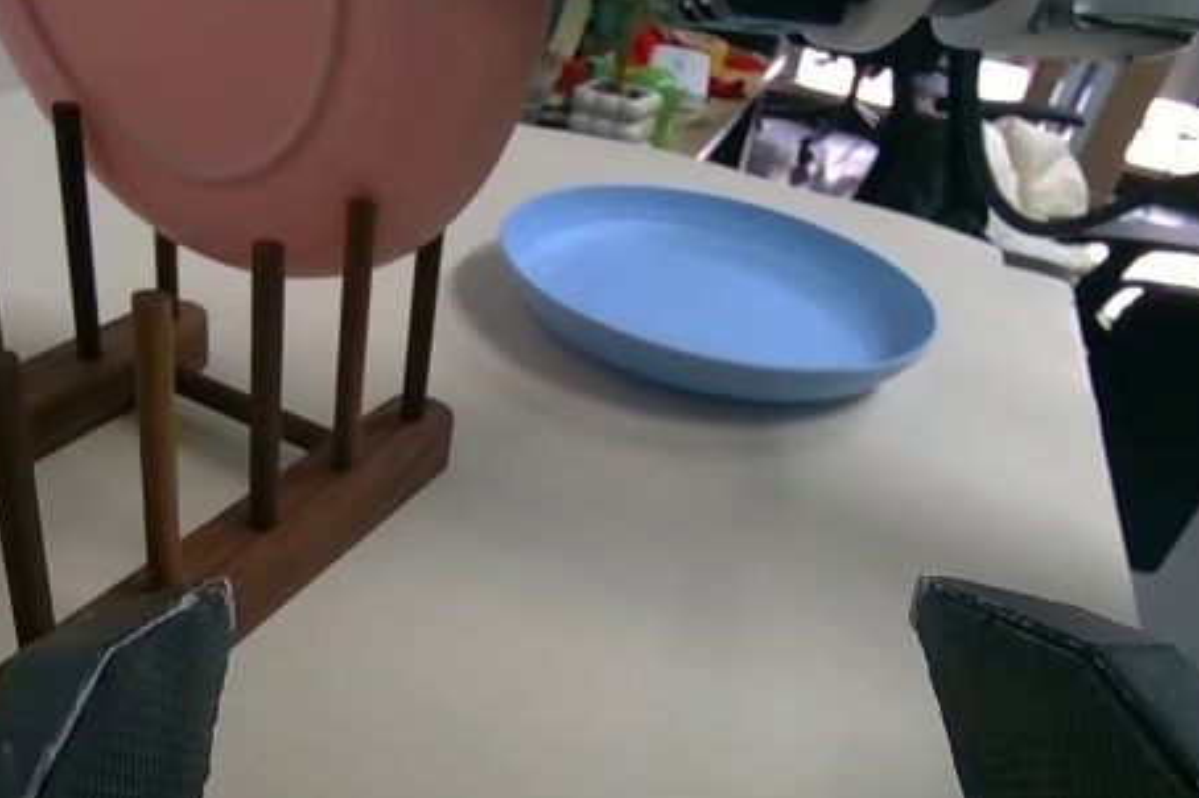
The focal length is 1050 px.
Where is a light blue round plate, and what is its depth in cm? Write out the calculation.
Position in the image: (722, 286)
Edge pixels: (501, 247), (926, 346)
Size in pixels = √((926 − 501)² + (346 − 247)²) = 436 px
True size ≈ 19.2 cm
Distance from the camera = focal length × true size ÷ size in pixels = 1050 × 19.2 ÷ 436 = 46.2 cm
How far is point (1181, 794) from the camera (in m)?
0.07
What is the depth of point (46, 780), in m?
0.07
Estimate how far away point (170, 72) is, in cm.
27.4
